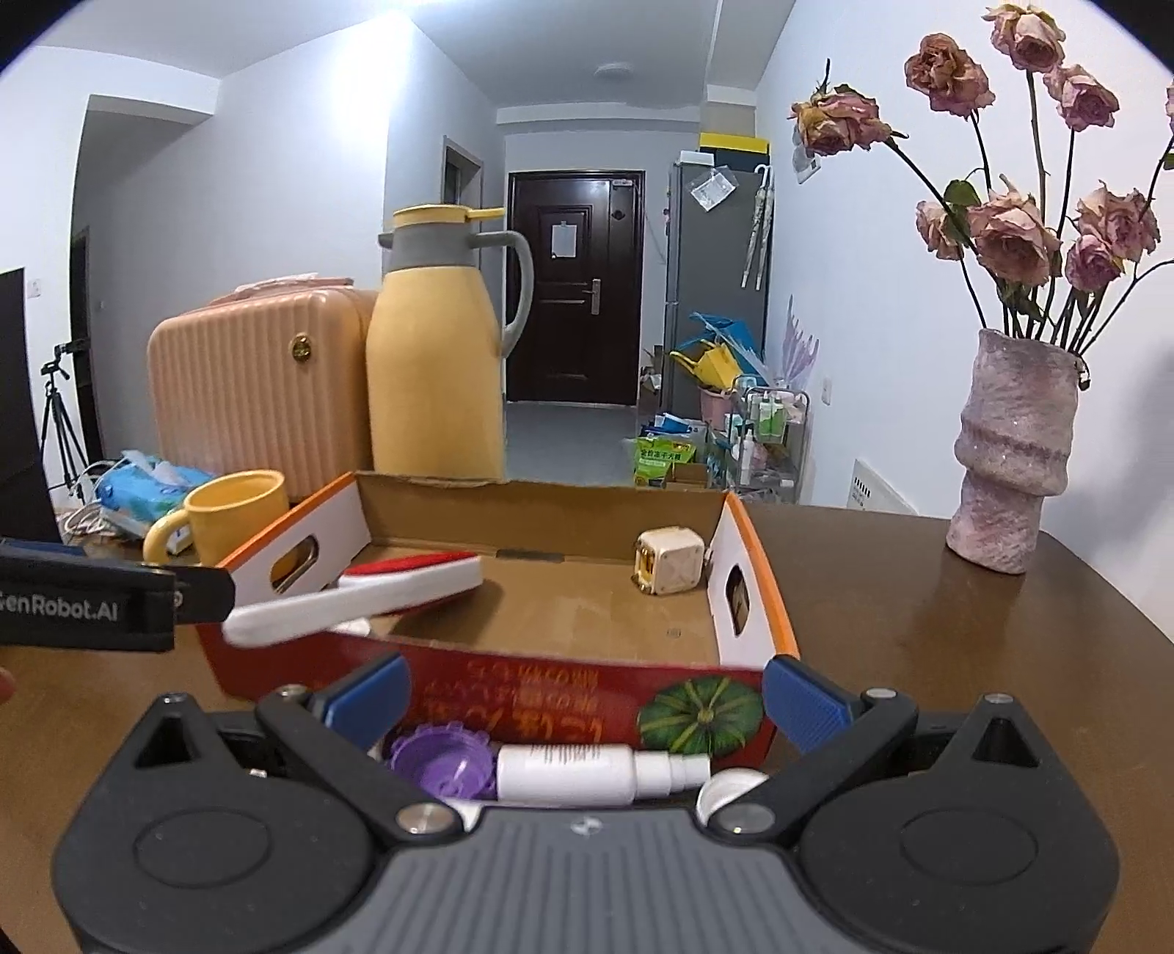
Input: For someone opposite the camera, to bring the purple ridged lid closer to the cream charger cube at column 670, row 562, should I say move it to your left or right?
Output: left
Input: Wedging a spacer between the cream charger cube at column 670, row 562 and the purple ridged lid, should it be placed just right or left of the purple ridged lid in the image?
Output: right
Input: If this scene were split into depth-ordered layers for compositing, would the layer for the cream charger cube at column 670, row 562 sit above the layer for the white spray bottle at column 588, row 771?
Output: no
